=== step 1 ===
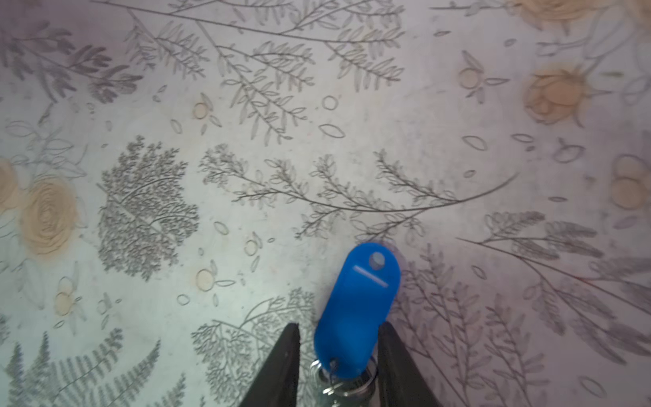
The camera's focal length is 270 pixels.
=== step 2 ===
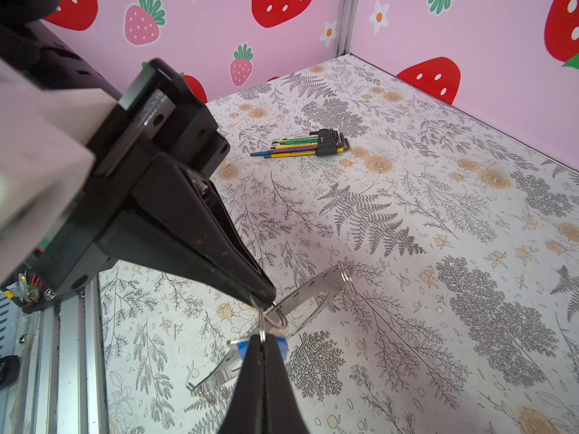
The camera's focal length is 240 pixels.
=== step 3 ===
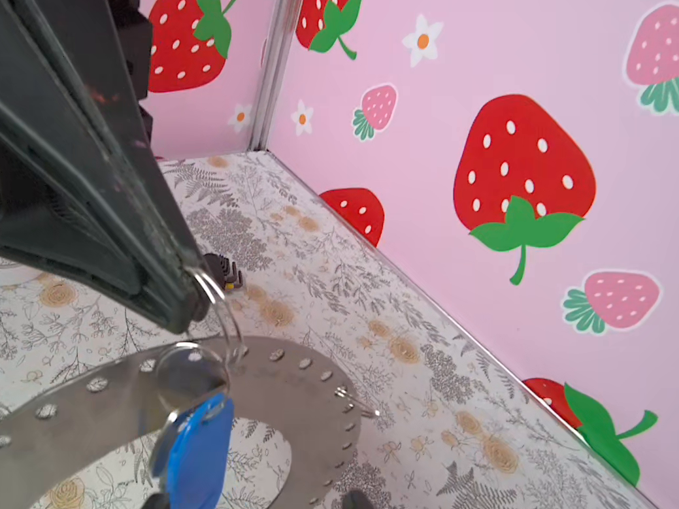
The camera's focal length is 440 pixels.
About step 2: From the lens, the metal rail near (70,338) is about 26.9 centimetres away.
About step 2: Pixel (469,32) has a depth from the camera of 50.1 centimetres.
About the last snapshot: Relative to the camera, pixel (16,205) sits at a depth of 10.7 centimetres.
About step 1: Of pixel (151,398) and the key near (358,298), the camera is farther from pixel (151,398).
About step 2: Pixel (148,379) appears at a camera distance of 25.0 centimetres.
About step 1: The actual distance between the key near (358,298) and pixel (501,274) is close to 5.2 centimetres.
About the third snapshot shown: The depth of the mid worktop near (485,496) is 47.7 centimetres.
